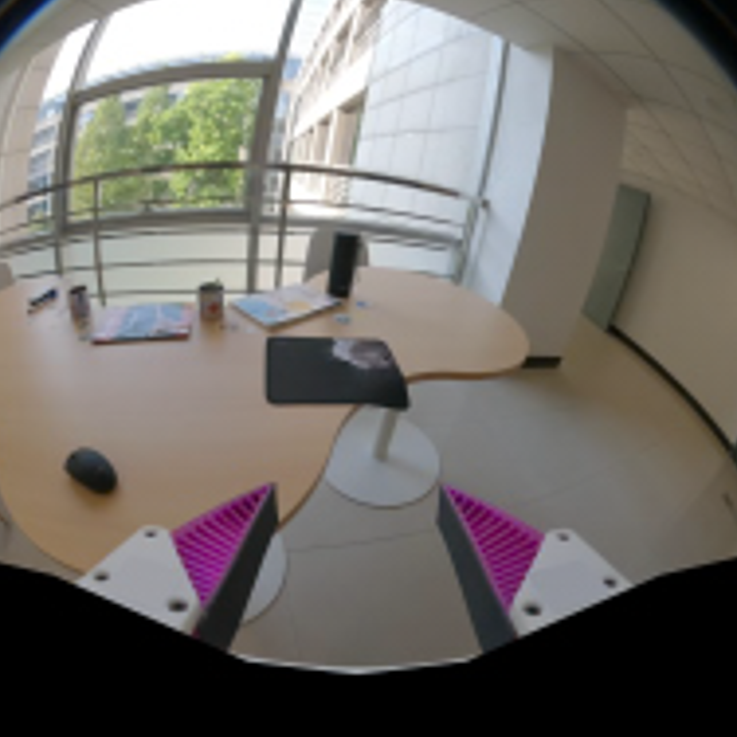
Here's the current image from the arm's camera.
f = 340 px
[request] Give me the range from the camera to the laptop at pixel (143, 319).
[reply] 762 mm
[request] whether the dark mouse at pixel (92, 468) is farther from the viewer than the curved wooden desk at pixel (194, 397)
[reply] no
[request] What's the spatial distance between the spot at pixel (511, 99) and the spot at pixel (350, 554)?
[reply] 2872 mm
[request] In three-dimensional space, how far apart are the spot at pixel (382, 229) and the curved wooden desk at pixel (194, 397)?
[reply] 2019 mm
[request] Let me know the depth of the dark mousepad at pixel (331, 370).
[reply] 738 mm
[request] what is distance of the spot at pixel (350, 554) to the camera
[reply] 1111 mm
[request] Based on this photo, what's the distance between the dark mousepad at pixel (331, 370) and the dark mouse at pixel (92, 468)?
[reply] 517 mm
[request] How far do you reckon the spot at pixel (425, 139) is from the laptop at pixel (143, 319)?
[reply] 2950 mm
